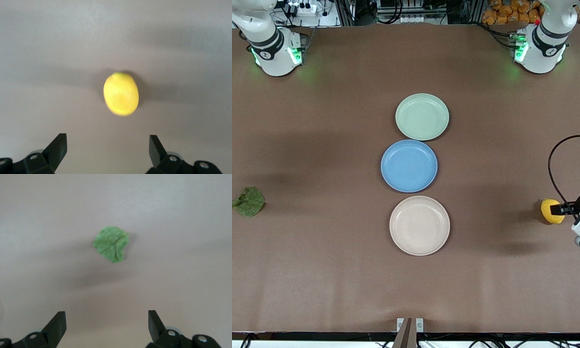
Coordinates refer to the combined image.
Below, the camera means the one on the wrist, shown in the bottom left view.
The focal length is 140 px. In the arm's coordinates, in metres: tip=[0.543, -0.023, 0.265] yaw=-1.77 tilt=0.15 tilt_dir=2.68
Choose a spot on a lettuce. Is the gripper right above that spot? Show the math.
Lettuce: pixel (111, 244)
Spot straight below the gripper: (115, 258)
Gap right in the picture ≈ -0.011 m
Gap up in the picture ≈ 0.044 m
Picture right, in the arm's axes = (cos(yaw), sin(yaw)) = (cos(-1.77), sin(-1.77)) = (-0.198, -0.980)
Picture up, in the arm's axes = (-sin(yaw), cos(yaw)) = (0.980, -0.198)
Move = gap right · picture right + gap up · picture up = -0.011 · (-0.198, -0.980) + 0.044 · (0.980, -0.198) = (0.045, 0.002) m
Goal = tip + move = (0.543, -0.023) + (0.045, 0.002) = (0.588, -0.021) m
Length of the move = √(0.045² + 0.002²) = 0.045 m
Lined up (within 0.02 m)? 0.045 ≥ 0.02, so no
